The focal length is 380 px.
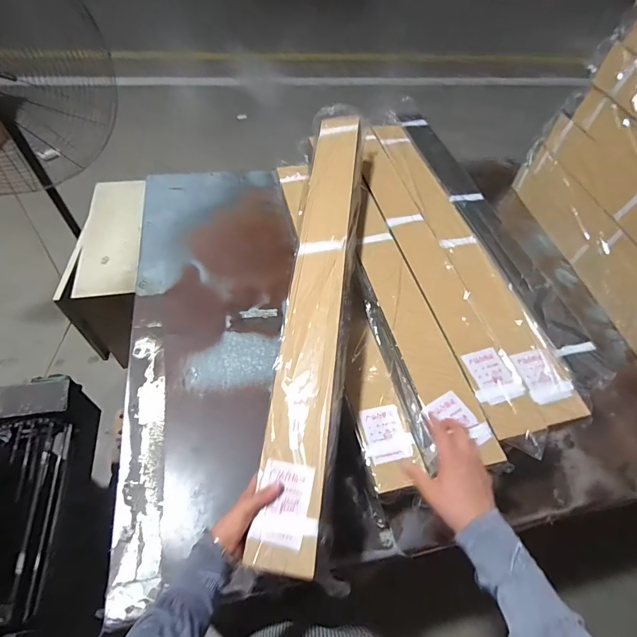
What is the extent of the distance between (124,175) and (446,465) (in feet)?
5.33

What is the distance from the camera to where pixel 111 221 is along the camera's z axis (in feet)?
3.95

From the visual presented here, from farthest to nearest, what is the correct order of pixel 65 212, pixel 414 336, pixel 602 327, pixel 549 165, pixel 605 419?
1. pixel 65 212
2. pixel 549 165
3. pixel 602 327
4. pixel 605 419
5. pixel 414 336

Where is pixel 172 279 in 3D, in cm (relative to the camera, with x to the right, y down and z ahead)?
(-41.7, -11.2, 107.4)

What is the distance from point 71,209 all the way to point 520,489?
1855 mm

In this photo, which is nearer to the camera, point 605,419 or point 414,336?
point 414,336

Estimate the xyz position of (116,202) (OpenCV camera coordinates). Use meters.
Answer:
(-0.662, -0.380, 1.229)

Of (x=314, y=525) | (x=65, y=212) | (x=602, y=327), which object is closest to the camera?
(x=314, y=525)

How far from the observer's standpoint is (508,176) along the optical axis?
1.48 metres

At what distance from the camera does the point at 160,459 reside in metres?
0.77

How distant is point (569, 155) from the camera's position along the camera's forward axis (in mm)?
1182

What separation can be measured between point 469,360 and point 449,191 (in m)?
0.53

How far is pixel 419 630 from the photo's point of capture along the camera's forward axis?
1226mm

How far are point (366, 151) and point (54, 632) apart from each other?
130.8 cm

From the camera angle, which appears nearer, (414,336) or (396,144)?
(414,336)

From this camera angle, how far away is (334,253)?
0.76 m

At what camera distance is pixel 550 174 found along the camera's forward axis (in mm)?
1263

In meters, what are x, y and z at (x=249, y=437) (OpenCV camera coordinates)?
(-0.149, 0.257, 0.807)

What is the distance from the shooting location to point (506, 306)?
0.80m

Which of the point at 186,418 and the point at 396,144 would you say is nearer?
the point at 186,418

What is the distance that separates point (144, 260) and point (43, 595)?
2.595ft

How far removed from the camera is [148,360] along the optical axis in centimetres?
89.9

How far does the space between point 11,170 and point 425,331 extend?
159.5cm
